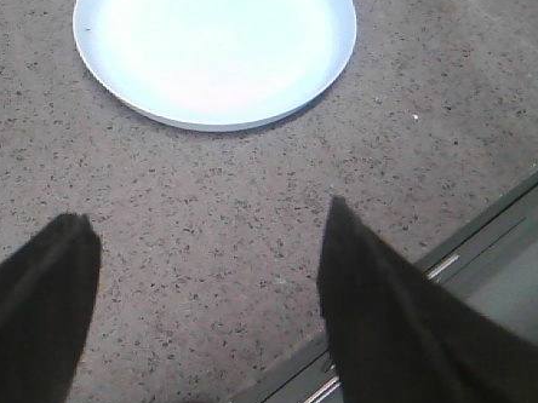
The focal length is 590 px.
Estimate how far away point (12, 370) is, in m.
0.082
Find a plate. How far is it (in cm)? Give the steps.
Pixel: (215, 27)
Opposite edges: (74, 28), (355, 28)
Size in pixels = 355 - 74 = 281 px
True size ~ 18.2 cm
Distance from the camera = focal length * true size / size in pixels = 590 * 18.2 / 281 = 38.2 cm
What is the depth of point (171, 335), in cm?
28.5
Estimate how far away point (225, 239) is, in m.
0.315
